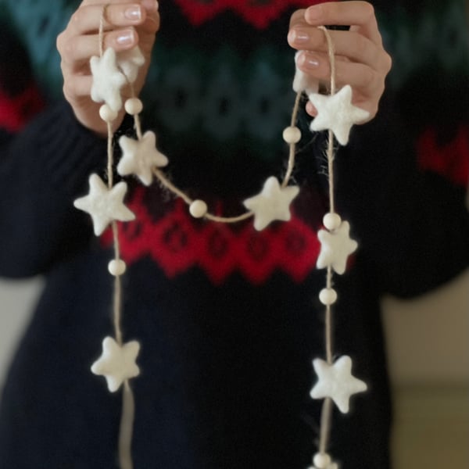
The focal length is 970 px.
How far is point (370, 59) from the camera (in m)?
0.767
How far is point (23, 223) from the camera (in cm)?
93.3
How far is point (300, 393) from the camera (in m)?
0.894
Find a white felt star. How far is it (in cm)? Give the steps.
Pixel: (107, 80)
Edges: (105, 49), (111, 109)
Size in the image = sqrt((111 - 105)^2 + (109 - 49)^2) = 60 px
True size ≈ 4.4 cm
Distance from the camera = focal length * true size / size in the image = 970 * 4.4 / 60 = 71.1 cm
